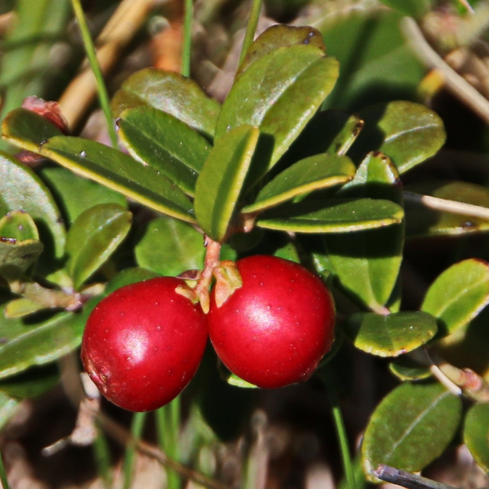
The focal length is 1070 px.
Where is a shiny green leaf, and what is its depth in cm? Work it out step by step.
Position in the image: (119, 174)
Endpoints: (49, 141), (191, 208)
Apparent size = √((191 - 49)² + (208 - 141)²) = 157 px
Actual size ≈ 1.0 cm
Depth = focal length × actual size / apparent size = 1070 × 1.0 / 157 = 6.8 cm
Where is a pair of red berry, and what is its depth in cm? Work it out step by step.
Position in the image: (179, 330)
Endpoints: (81, 356), (333, 310)
Apparent size = √((333 - 81)² + (356 - 310)²) = 256 px
Actual size ≈ 1.6 cm
Depth = focal length × actual size / apparent size = 1070 × 1.6 / 256 = 6.7 cm
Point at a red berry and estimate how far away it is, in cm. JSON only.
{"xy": [274, 323], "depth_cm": 6.6}
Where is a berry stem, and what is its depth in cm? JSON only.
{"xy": [208, 273], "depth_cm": 7.0}
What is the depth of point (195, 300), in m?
0.069
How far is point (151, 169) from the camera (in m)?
0.073
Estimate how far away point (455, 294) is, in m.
0.079
